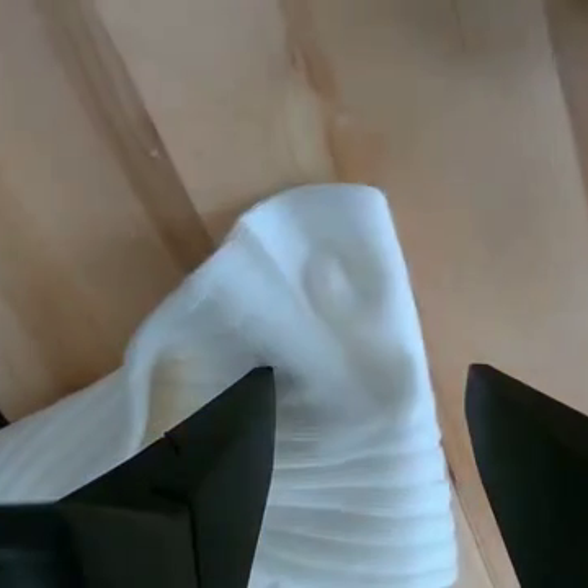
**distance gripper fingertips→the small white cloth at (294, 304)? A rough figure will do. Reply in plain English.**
The distance from the fingertips to the small white cloth at (294, 304) is 3 cm.

